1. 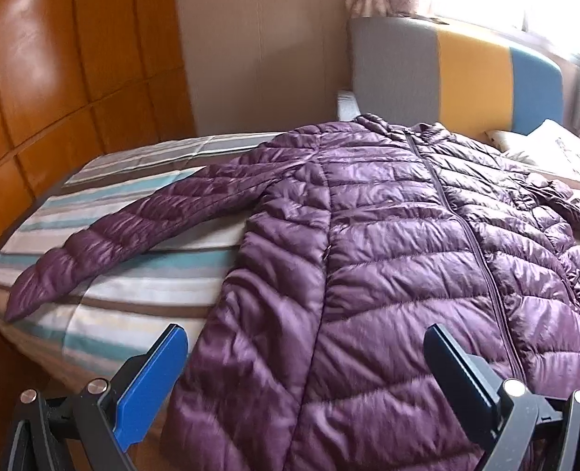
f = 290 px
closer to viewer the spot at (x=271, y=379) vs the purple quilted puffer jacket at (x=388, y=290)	the spot at (x=271, y=379)
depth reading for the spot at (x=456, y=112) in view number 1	98cm
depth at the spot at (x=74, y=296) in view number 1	26cm
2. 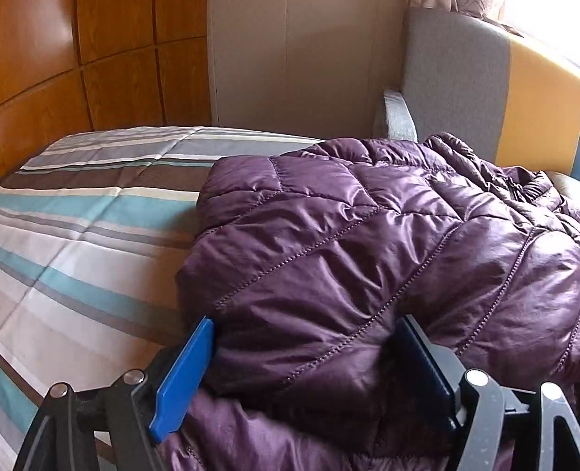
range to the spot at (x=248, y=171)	18cm
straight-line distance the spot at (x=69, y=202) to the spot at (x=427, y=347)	37cm
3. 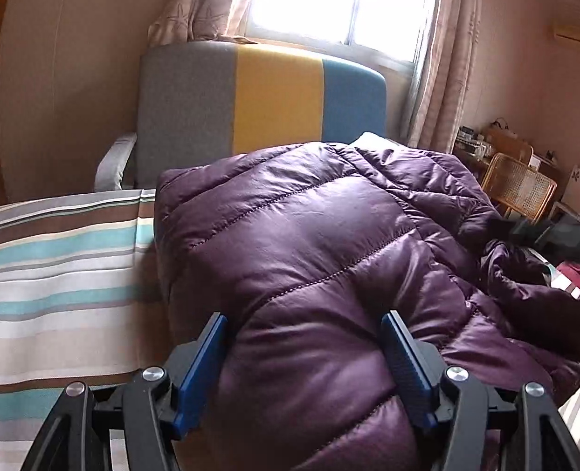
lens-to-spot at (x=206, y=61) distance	90cm
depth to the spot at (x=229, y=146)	104cm
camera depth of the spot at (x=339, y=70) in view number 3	111cm
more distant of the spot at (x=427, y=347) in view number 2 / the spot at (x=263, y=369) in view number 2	the spot at (x=263, y=369) in view number 2
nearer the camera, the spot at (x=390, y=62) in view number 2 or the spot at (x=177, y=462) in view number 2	the spot at (x=177, y=462) in view number 2
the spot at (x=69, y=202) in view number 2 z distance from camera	27cm
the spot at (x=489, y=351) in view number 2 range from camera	9cm
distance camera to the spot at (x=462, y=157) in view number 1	41cm
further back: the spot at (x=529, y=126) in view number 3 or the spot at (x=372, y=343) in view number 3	the spot at (x=529, y=126) in view number 3
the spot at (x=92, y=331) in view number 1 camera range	23cm
